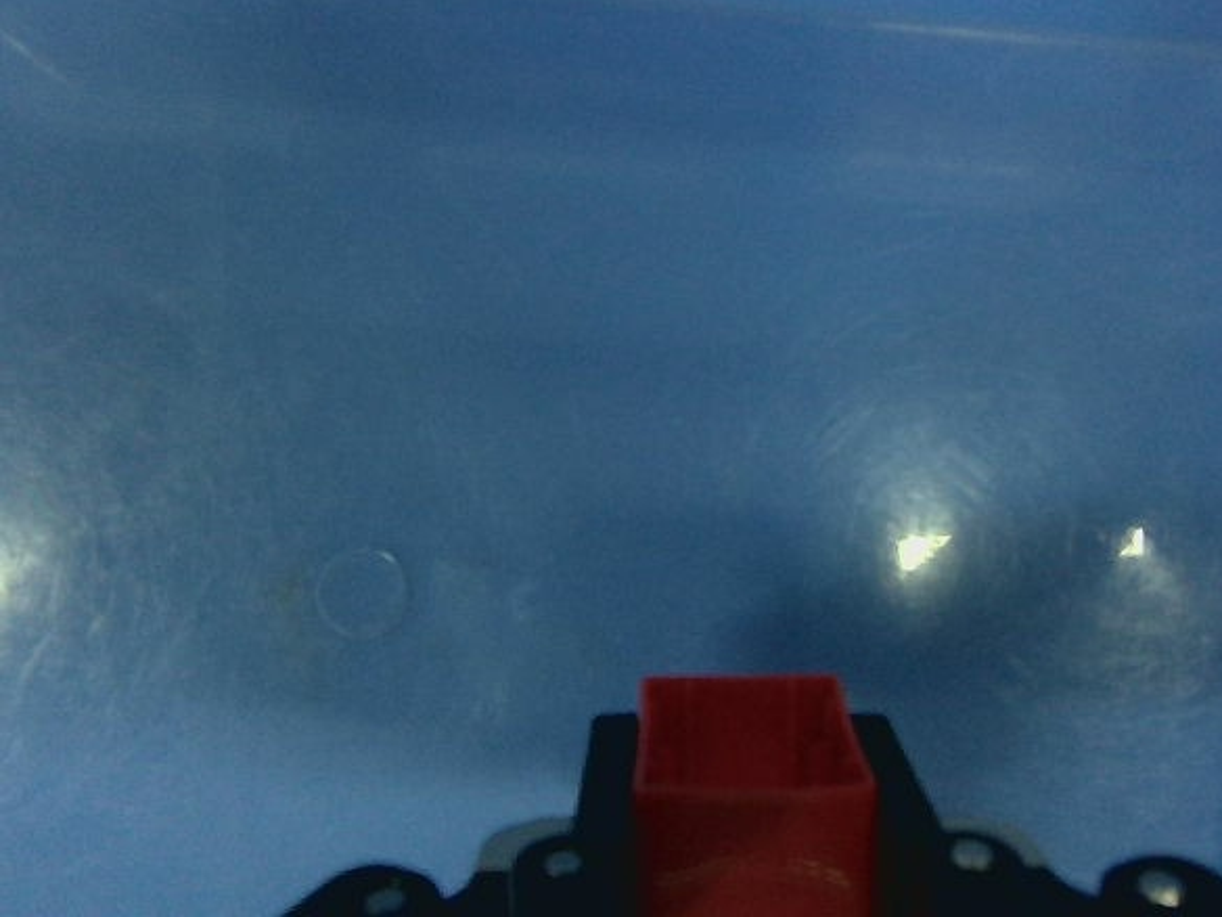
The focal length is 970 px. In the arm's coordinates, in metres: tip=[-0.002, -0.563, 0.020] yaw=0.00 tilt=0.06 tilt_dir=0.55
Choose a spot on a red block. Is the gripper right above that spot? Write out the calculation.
Red block: pixel (756, 800)
Going straight down, the gripper lands at: (749, 765)
Gap right in the image ≈ -0.003 m
Gap up in the image ≈ 0.009 m, after correcting for the viewing angle (in raw pixels, the point is below the landing spot)
Image right, in the arm's axes = (cos(yaw), sin(yaw)) = (cos(0.00), sin(0.00)) = (1.000, 0.000)
Image up, in the arm's axes = (-sin(yaw), cos(yaw)) = (0.000, 1.000)
Move = gap right * image right + gap up * image up = -0.003 * (1.000, 0.000) + 0.009 * (0.000, 1.000) = (-0.003, 0.009) m
Target = tip + move = (-0.002, -0.563) + (-0.003, 0.009) = (-0.005, -0.554) m
Distance to move = sqrt((-0.003)^2 + 0.009^2) = 0.009 m
Lined up (within 0.02 m)? 0.009 < 0.02, so yes
